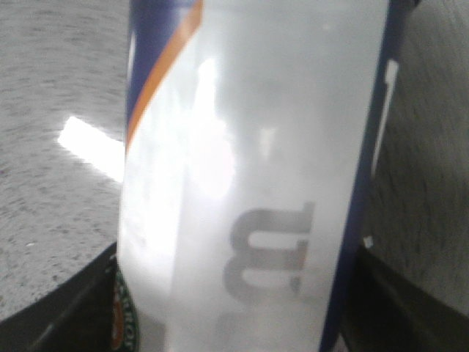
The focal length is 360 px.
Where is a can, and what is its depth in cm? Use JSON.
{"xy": [258, 99], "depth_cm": 7.2}
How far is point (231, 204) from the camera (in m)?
0.076
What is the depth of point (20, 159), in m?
0.200
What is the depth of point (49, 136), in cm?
19.7
